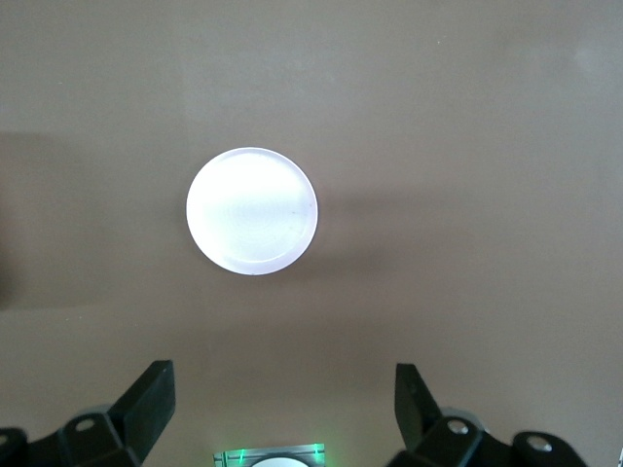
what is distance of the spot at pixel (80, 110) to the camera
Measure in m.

0.503

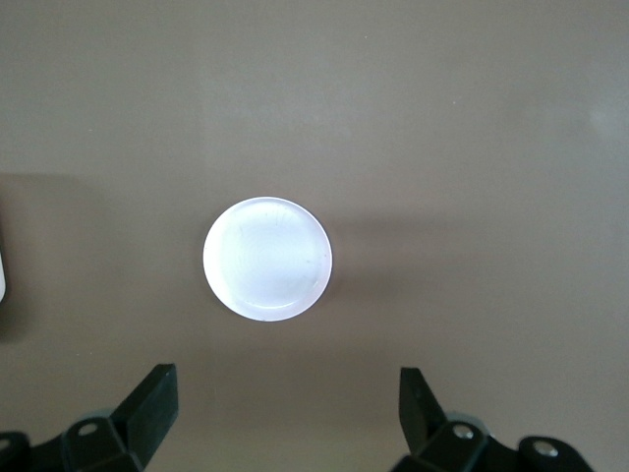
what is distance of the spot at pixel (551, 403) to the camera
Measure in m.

0.615

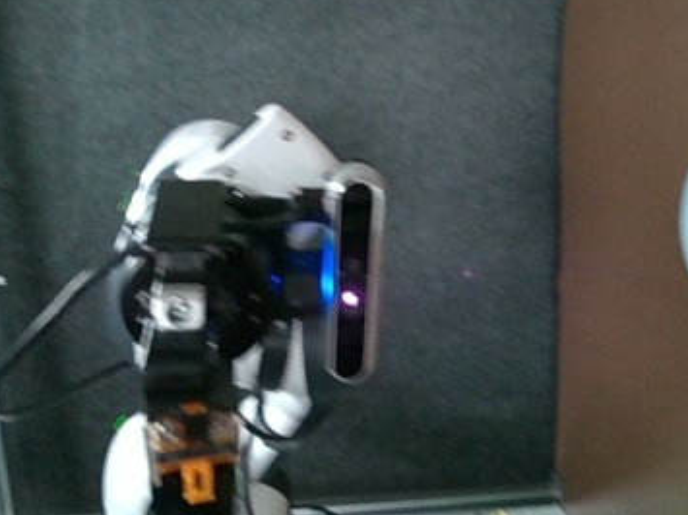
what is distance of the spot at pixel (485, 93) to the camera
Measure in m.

1.516

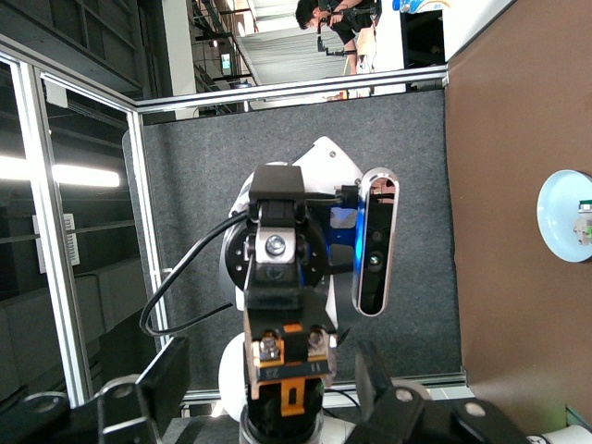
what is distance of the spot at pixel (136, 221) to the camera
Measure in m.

1.461

